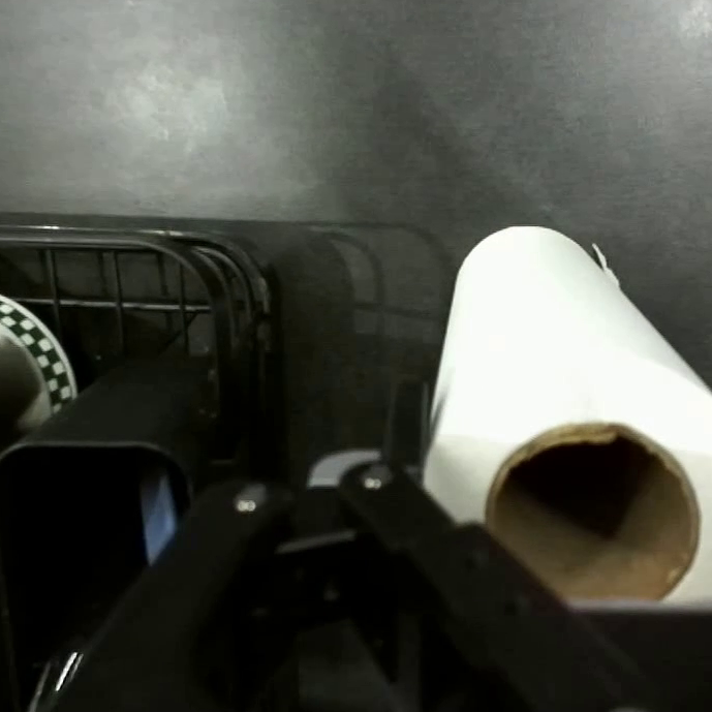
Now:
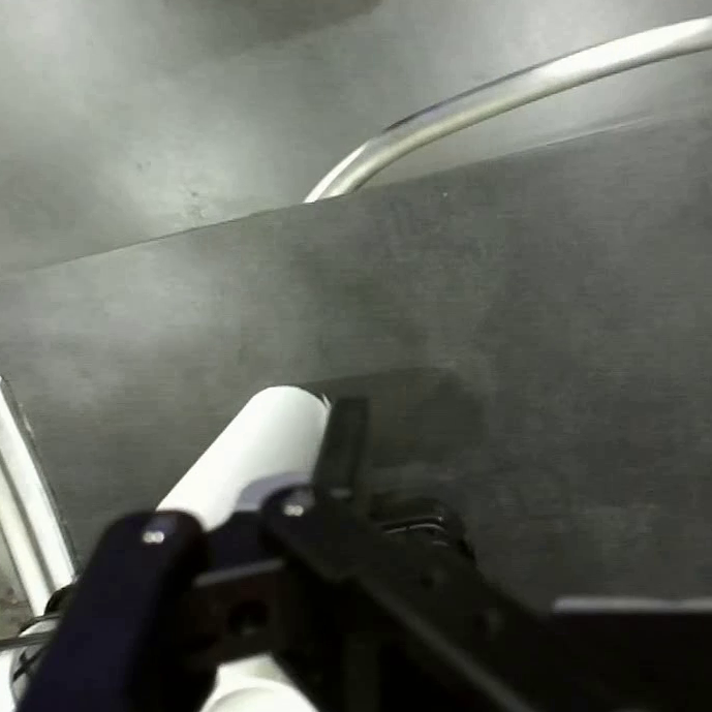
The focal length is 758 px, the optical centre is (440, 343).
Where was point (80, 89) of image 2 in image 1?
out of view
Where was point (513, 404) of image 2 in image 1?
[395, 119]
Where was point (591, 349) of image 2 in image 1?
[533, 55]
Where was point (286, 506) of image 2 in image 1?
on the gripper
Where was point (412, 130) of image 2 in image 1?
out of view
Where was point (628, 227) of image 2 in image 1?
out of view
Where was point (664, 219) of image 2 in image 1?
out of view
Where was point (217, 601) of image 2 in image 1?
on the gripper
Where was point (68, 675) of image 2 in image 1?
on the gripper
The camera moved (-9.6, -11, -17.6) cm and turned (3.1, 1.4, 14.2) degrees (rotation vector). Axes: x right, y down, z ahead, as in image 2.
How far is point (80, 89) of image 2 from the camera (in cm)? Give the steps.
In image 1: out of view, so can't triangulate
Depth: about 133.0 cm
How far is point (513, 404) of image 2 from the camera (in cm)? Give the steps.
In image 1: (395, 119)
Lens distortion: small
Without the rotation = (395, 119) rotated by (-3.1, -1.4, -14.2) degrees = (329, 182)
Shift in y = 182 - 404 = -222 px
Pixels from centre = 182 - 343 = -161 px
Depth = (focal length * move down - pixels from centre * move ahead) / shift = (758 * (-11) - (-161) * (-17.6)) / (-222) = (-8338 - 2833.6) / (-222) = -11171.6 / (-222) = 50.3 cm
